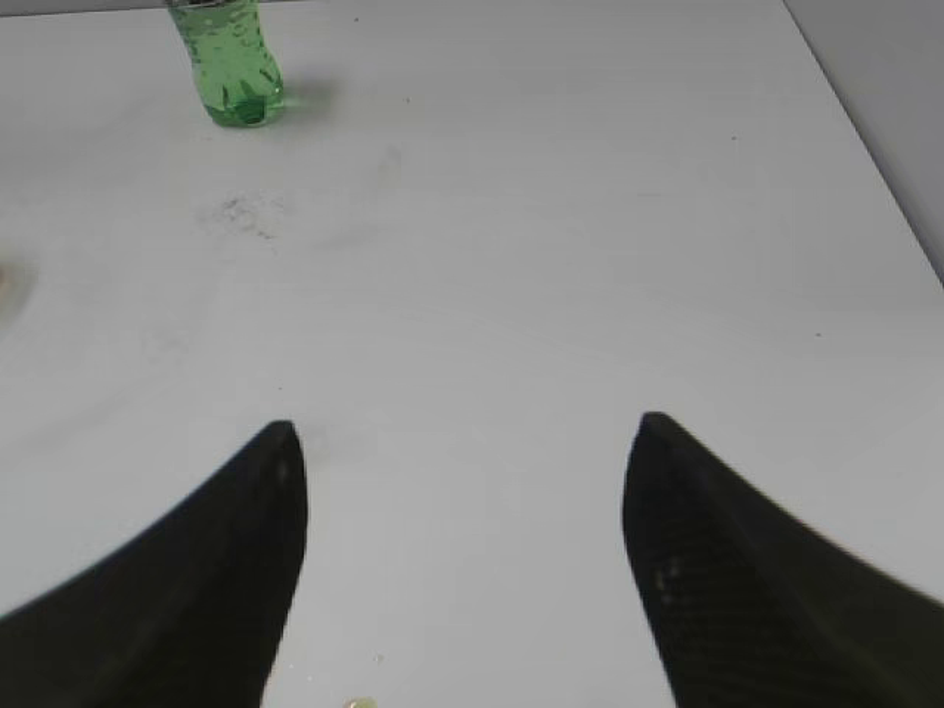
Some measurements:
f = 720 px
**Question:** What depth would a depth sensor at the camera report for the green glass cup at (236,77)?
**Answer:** Roughly 50.5 cm

